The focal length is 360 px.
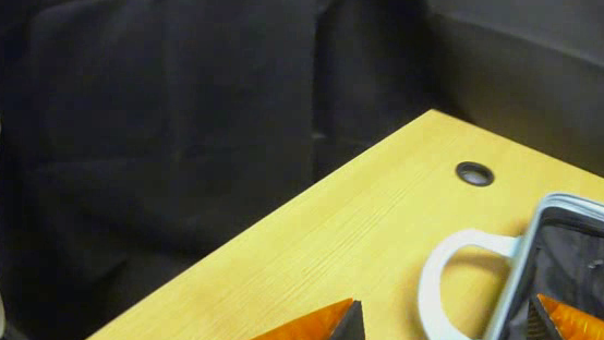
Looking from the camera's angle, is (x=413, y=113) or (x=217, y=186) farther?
(x=217, y=186)

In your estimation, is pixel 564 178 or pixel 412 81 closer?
pixel 564 178

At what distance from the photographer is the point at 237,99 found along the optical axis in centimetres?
57.8

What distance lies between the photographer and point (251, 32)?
1.735ft

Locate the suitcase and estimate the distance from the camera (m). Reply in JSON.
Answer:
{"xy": [588, 214], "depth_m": 0.227}

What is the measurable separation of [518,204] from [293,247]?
0.247 meters

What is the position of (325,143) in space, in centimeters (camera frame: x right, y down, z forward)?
(4.6, -5.9, 68.8)

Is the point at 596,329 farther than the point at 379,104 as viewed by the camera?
No

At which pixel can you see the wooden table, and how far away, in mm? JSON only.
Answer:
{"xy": [327, 251], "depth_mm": 278}

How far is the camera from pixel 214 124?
1.938 feet

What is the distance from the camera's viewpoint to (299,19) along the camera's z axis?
0.537 metres

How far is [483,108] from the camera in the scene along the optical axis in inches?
18.04

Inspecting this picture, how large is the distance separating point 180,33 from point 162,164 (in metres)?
0.249

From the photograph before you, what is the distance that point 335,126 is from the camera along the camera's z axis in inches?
26.04

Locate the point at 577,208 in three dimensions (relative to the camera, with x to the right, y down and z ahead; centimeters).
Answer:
(23.9, 4.4, 23.3)

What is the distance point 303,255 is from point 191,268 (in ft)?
0.315

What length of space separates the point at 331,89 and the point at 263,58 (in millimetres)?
151

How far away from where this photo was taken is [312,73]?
0.587m

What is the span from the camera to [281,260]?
0.887ft
